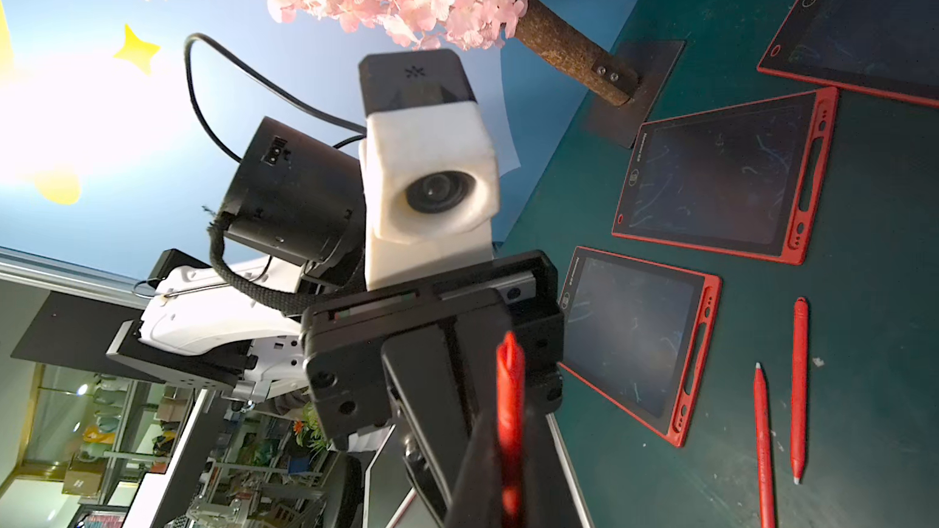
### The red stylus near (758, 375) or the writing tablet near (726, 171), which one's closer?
the red stylus

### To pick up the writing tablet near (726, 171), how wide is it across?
14.2 centimetres

